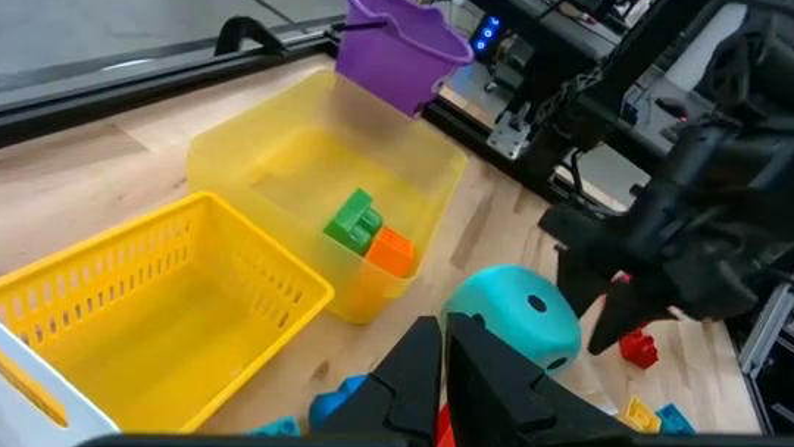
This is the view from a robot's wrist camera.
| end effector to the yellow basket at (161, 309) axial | 0.179 metres |
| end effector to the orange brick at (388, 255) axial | 0.236 metres |
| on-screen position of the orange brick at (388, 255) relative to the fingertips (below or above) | above |
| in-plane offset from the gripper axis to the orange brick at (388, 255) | left by 0.018 metres, down by 0.069 metres |
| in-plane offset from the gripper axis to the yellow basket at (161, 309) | left by 0.164 metres, down by 0.085 metres |
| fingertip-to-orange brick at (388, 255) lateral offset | left by 0.018 metres |
